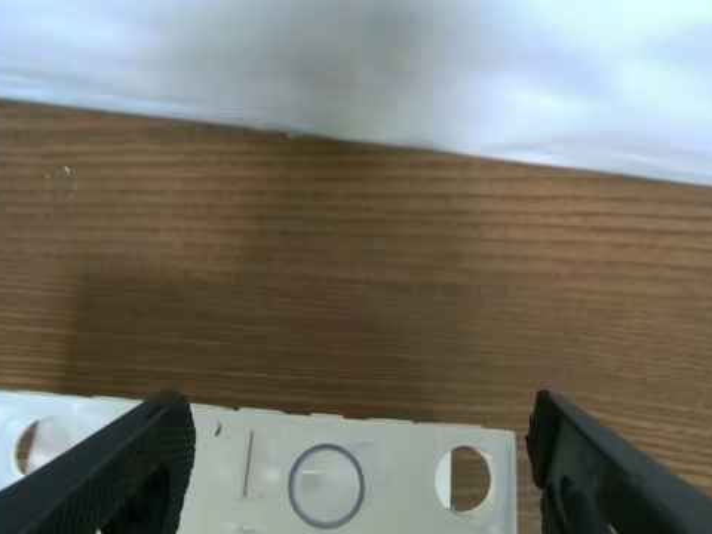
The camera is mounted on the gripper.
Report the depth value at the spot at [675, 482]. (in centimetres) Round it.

6 cm

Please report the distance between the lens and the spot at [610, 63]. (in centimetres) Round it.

21 cm

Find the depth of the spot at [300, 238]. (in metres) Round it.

0.25 m

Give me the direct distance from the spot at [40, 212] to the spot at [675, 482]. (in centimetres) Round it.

28 cm

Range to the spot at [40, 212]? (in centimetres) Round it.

25 cm

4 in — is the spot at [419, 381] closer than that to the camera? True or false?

false

